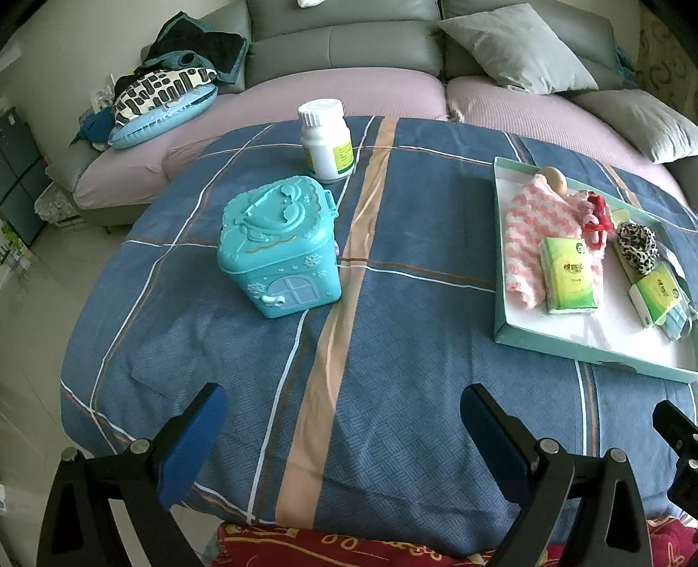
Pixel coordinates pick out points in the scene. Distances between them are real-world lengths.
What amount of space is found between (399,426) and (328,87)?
774mm

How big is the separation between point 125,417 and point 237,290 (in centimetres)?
16.4

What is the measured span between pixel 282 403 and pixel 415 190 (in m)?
0.26

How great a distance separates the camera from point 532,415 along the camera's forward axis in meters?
0.15

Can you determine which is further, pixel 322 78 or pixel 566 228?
pixel 322 78

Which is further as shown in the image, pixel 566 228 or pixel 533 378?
pixel 566 228

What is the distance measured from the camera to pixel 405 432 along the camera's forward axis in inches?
6.40

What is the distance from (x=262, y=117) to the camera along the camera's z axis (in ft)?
1.85

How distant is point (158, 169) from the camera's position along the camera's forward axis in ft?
2.23

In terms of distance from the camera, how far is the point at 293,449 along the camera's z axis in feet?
0.53

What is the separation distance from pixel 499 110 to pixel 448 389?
0.61m

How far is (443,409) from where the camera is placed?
16.9 centimetres

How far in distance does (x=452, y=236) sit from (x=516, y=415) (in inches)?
6.67

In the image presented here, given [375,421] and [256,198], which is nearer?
[375,421]

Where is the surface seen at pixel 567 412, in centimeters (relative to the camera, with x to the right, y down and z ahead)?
(16.1, 9.0, 14.7)

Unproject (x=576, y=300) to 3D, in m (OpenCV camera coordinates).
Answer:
(0.182, 0.009, 0.175)

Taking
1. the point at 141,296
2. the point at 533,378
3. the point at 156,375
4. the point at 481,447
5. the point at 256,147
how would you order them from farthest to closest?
1. the point at 256,147
2. the point at 141,296
3. the point at 156,375
4. the point at 533,378
5. the point at 481,447

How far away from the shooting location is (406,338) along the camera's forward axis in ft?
0.67

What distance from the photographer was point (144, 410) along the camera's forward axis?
179 millimetres

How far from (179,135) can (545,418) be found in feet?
3.28

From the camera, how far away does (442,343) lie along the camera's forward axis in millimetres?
198

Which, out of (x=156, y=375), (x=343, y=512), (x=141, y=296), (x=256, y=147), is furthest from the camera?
(x=256, y=147)

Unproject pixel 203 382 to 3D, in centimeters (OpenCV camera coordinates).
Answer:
(-11.6, 7.7, 19.7)
